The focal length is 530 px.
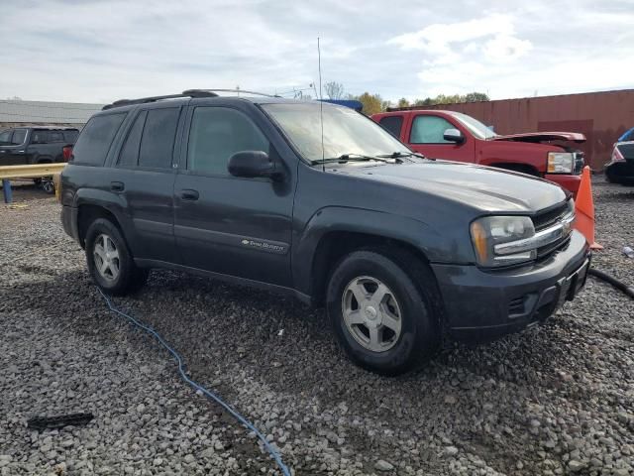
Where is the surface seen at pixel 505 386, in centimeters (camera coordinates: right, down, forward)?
(110, 86, 310)

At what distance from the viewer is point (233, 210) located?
3789 mm

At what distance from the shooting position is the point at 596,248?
6188mm

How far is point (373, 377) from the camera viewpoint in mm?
3270

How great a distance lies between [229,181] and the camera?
3855mm

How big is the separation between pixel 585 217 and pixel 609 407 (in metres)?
3.74

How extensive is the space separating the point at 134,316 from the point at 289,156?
6.73ft

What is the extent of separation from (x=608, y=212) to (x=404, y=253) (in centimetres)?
744

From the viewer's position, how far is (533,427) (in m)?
2.70

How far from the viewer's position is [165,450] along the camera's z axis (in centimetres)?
262

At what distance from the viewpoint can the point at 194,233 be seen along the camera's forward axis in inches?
161

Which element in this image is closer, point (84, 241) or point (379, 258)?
point (379, 258)

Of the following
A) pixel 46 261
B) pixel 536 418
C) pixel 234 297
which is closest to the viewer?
pixel 536 418

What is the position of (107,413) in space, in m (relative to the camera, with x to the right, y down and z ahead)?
(-1.18, 0.98, 2.97)

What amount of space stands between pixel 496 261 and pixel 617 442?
1.03m

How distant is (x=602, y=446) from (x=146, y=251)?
363cm

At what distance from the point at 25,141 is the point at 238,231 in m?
13.8

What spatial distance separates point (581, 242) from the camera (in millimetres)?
3578

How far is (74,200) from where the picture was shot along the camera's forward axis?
520 centimetres

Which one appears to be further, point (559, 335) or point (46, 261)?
point (46, 261)

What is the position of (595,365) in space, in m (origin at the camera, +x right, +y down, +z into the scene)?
(1.74, 0.79, 3.30)

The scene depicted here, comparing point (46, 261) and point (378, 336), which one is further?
point (46, 261)

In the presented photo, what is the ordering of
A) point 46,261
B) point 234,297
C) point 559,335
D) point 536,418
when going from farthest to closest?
point 46,261, point 234,297, point 559,335, point 536,418
